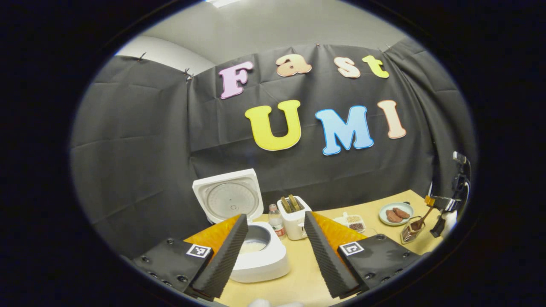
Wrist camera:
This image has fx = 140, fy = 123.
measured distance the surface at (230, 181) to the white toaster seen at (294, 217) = 31.0 cm
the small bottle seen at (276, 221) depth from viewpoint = 55.4 cm
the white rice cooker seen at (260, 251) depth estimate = 32.7 cm
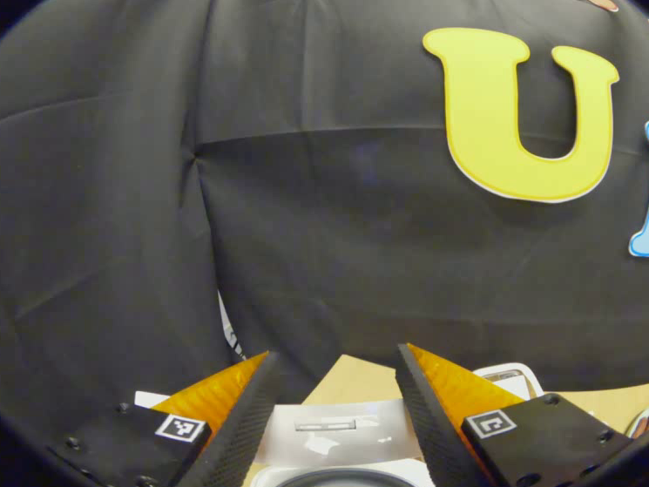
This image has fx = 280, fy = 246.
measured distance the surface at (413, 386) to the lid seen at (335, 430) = 4.7 cm
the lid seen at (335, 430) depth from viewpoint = 10.9 cm
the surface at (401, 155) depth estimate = 43.6 cm
